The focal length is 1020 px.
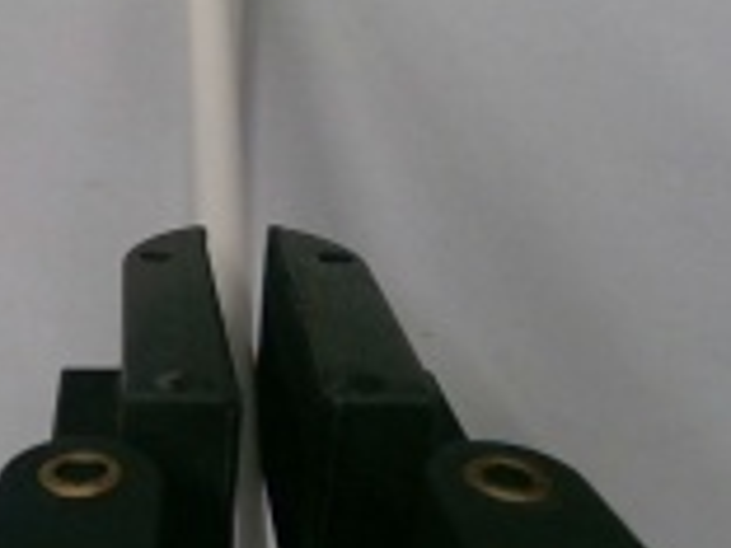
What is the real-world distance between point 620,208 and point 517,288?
0.069ft

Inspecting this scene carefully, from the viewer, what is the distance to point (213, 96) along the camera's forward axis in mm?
168

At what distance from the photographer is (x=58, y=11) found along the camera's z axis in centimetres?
17.5

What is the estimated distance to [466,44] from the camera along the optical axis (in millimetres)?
178

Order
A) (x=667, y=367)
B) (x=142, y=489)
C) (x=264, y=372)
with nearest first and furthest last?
(x=142, y=489) → (x=264, y=372) → (x=667, y=367)

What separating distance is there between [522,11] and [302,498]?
12.3 centimetres

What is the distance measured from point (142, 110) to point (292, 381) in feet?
0.318

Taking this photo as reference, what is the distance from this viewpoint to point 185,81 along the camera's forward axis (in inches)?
6.72

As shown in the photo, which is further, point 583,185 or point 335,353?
point 583,185

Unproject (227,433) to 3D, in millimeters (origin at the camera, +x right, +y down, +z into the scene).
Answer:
(-10, 11, 73)

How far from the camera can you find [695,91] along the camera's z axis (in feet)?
0.580

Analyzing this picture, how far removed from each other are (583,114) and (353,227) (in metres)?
0.042

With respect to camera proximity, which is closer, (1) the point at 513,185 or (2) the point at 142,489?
(2) the point at 142,489

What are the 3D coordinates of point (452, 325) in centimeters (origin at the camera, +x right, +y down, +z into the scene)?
(1.2, 0.7, 15.7)

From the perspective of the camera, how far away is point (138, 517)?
0.062 metres

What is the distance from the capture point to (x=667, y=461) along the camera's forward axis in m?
0.152

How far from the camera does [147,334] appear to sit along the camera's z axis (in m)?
0.080

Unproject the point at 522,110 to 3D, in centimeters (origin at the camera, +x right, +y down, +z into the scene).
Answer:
(2.4, -2.7, 17.3)

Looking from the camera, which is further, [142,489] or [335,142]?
[335,142]

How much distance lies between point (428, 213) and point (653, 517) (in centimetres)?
5.3

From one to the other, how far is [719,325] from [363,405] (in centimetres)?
10.0

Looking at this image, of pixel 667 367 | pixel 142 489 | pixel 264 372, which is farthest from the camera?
pixel 667 367

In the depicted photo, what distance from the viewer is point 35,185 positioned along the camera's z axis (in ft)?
0.527
